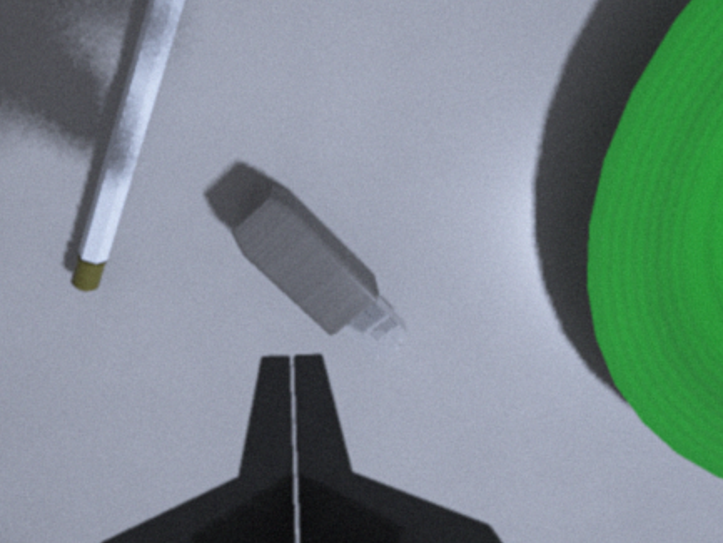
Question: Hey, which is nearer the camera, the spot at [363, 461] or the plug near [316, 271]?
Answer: the plug near [316, 271]

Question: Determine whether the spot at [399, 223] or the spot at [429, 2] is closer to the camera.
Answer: the spot at [429, 2]

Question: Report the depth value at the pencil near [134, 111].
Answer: 5.3 inches

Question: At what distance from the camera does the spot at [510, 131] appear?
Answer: 6.0 inches

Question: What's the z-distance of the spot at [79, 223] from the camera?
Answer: 6.0 inches

